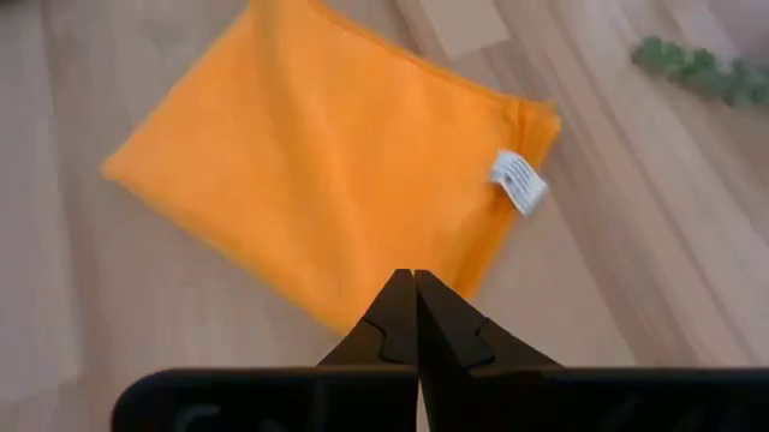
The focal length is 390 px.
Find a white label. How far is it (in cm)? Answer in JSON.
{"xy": [518, 181], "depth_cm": 19.9}
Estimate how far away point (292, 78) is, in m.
0.23
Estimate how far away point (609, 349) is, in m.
0.18
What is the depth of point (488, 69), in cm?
22.6
